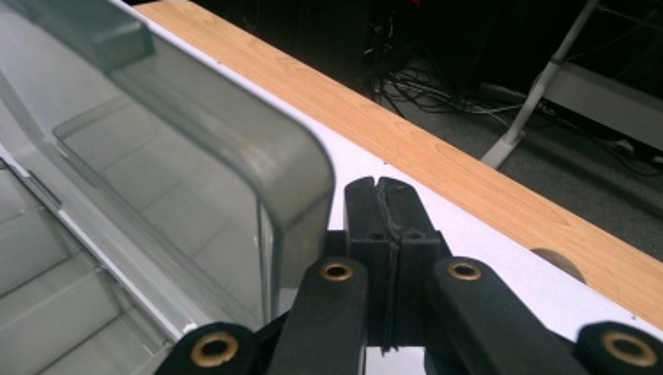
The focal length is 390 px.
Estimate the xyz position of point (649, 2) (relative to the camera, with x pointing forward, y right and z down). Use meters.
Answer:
(0.692, 0.593, -0.344)

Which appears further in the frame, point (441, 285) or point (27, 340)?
point (27, 340)

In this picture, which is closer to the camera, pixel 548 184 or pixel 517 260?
pixel 517 260

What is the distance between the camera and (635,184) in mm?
1514

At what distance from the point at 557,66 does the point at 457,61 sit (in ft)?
1.235

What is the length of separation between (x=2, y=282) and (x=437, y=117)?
1.598 m

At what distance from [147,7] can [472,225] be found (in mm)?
463

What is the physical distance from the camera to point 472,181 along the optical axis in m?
0.348

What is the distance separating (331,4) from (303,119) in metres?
1.217

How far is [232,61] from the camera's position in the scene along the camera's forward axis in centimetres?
42.8

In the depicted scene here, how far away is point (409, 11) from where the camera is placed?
5.699 ft

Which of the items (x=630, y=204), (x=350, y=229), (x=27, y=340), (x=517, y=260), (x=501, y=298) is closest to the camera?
(x=501, y=298)

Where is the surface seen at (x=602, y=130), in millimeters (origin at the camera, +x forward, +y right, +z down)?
(1654, 1198, -255)

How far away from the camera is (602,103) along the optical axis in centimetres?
130.3

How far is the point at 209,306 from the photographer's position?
0.196m

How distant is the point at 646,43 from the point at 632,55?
0.052 m

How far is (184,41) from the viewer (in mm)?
405

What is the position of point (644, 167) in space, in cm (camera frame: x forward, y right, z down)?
(161.1, 135.4, -8.8)

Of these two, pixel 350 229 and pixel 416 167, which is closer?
pixel 350 229

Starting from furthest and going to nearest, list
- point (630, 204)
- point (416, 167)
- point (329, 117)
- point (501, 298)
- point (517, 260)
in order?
point (630, 204), point (329, 117), point (416, 167), point (517, 260), point (501, 298)

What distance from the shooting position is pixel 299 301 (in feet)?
0.206

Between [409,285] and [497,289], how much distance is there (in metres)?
0.020

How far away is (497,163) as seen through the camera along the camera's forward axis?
1.430 metres
